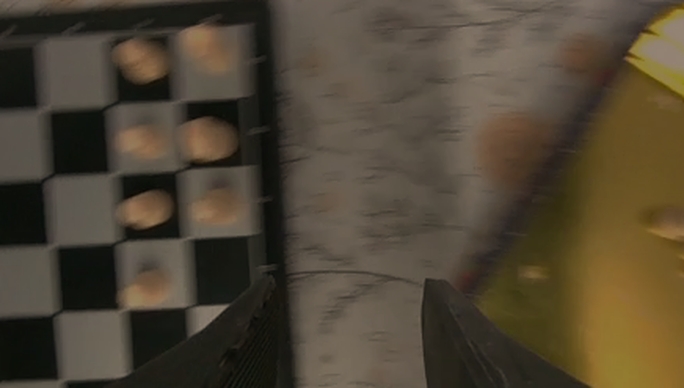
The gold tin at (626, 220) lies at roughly 0.320 metres from the camera.
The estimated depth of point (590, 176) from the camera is 0.320 metres.
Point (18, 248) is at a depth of 0.315 metres.
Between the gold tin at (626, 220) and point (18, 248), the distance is 0.286 metres.
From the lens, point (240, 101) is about 0.313 metres away.
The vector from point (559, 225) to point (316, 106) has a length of 0.129 metres.
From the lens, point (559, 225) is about 0.321 metres away.
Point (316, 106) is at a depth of 0.328 metres.
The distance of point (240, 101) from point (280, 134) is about 0.023 metres.
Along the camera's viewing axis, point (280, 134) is 0.314 metres out.
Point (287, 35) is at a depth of 0.328 metres.
